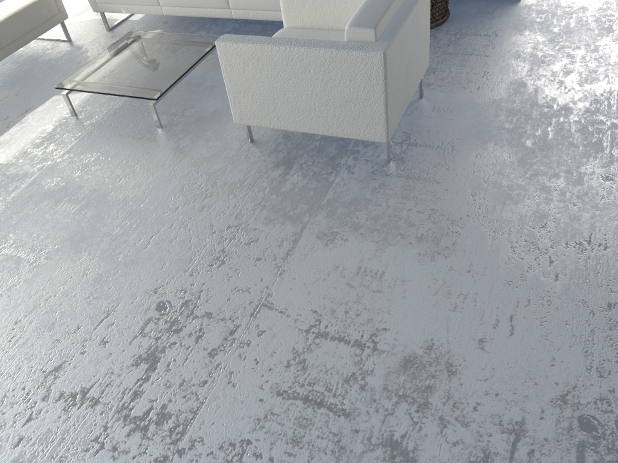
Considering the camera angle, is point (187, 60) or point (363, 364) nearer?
point (363, 364)

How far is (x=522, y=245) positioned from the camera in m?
2.23

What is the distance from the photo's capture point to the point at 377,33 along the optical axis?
2.34 m

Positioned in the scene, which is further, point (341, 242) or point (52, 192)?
point (52, 192)

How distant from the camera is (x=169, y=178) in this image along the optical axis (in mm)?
2851

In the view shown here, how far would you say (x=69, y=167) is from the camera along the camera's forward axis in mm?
3037

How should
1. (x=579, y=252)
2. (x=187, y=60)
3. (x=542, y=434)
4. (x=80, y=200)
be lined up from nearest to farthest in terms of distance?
(x=542, y=434), (x=579, y=252), (x=80, y=200), (x=187, y=60)

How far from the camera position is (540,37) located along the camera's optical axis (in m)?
3.45

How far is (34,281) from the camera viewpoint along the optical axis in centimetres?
242

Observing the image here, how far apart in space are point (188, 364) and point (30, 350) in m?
0.64

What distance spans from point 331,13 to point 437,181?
1.09m

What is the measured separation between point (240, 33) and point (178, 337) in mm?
2647

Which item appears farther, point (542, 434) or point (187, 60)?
point (187, 60)

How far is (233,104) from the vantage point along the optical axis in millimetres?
2766

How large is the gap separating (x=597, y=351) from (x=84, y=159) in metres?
2.59

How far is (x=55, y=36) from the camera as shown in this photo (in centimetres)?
444

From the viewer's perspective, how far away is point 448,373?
186 centimetres

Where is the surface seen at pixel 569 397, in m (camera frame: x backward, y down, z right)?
(-1.75, 0.51, 0.79)

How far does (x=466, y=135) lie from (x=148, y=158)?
163cm

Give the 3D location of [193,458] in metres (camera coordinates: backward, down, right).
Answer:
(-1.75, 0.70, -0.35)

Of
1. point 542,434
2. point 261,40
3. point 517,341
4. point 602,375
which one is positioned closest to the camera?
point 542,434

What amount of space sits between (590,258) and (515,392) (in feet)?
2.21

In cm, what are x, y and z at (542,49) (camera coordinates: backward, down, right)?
(-334, -106, 136)
